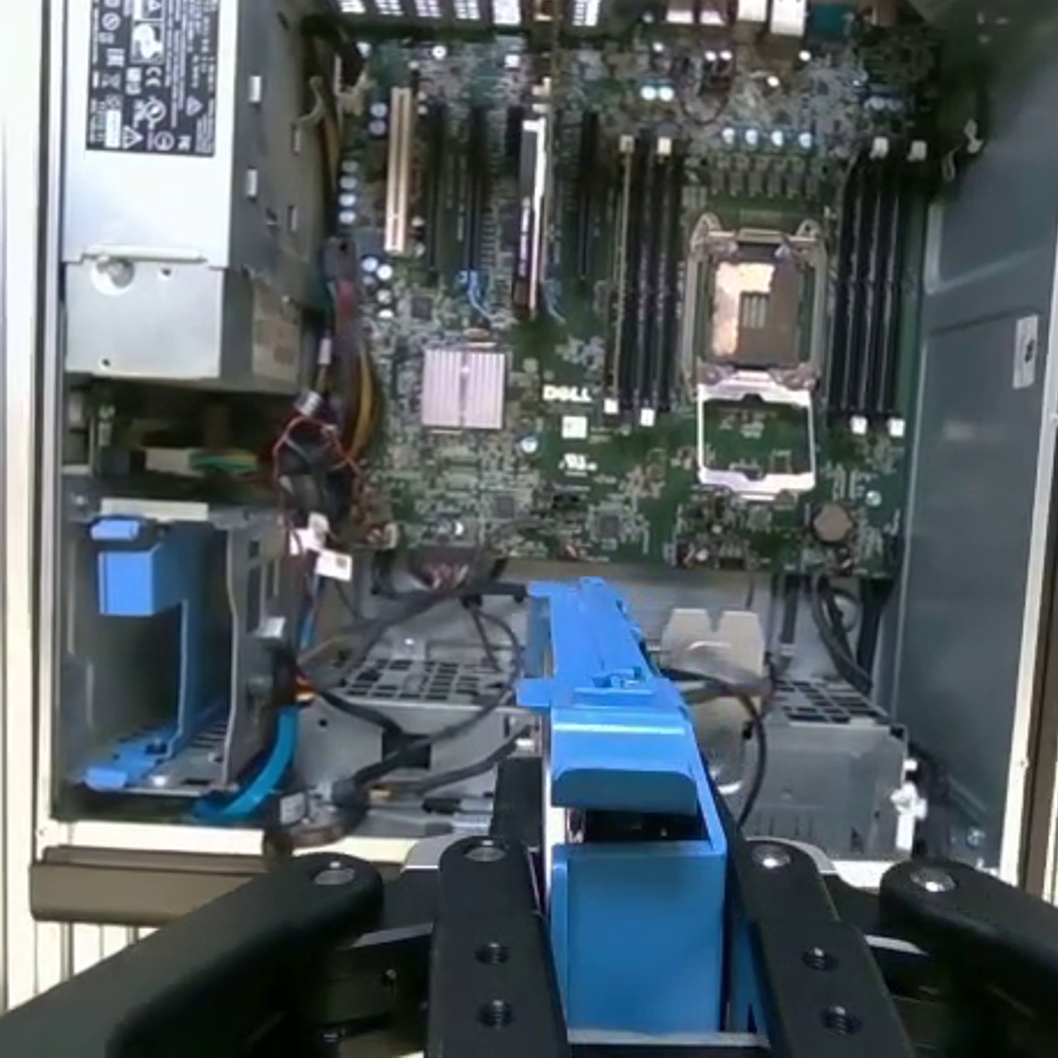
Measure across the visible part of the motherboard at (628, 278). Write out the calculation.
Physical span ≈ 28.5 cm
Endpoints: (617, 560), (639, 35)
Span in pixels = sqrt((639 - 617)^2 + (560 - 35)^2) = 525 px
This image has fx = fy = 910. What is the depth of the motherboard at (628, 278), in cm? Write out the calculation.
Distance = focal length * physical span / span in pixels = 910 * 28.5 / 525 = 49.4 cm
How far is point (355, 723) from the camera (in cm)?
43.2
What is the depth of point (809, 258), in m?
0.493
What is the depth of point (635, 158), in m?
0.486
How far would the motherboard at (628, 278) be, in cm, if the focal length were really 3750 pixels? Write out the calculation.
Distance = focal length * physical span / span in pixels = 3750 * 28.5 / 525 = 203.6 cm
